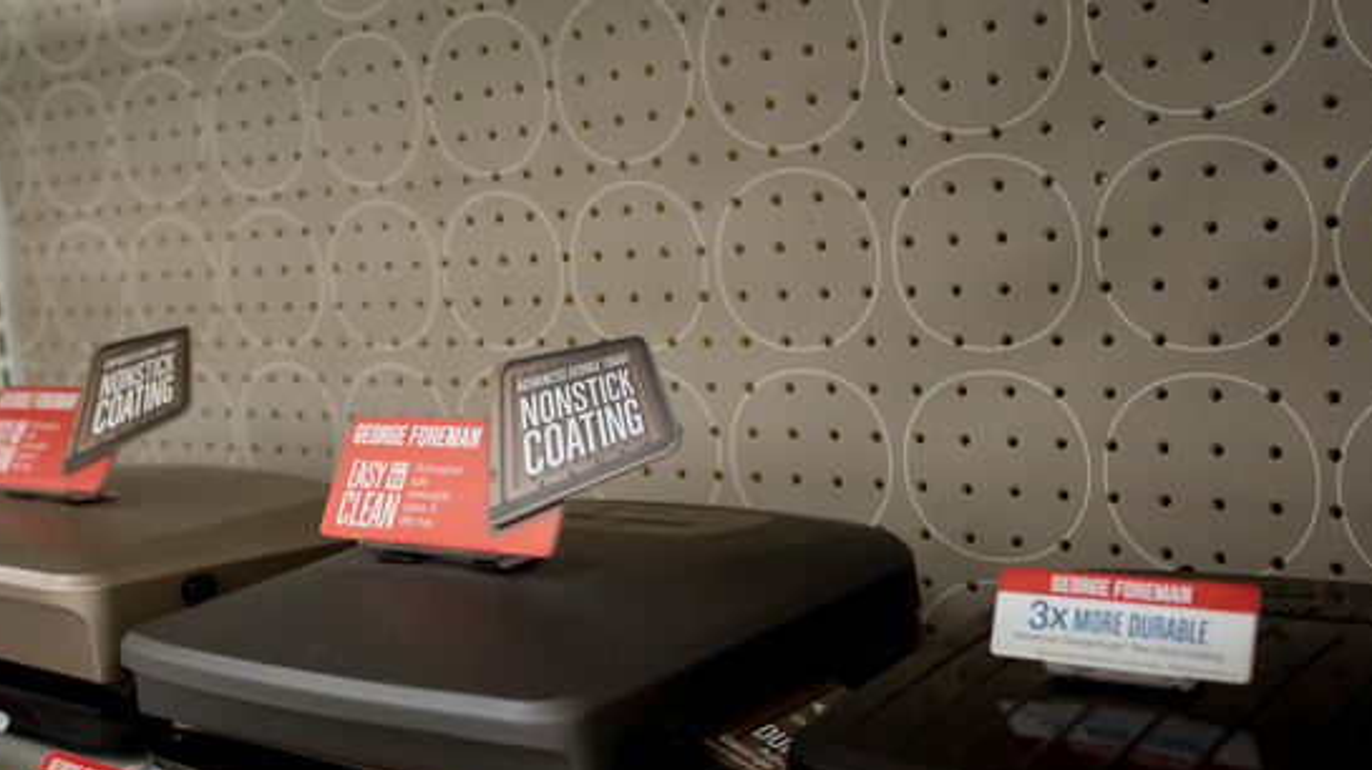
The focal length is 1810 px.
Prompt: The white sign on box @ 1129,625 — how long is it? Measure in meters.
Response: I'd say 0.100 meters.

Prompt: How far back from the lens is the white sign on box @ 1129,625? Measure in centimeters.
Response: Roughly 69.5 centimeters from the viewpoint.

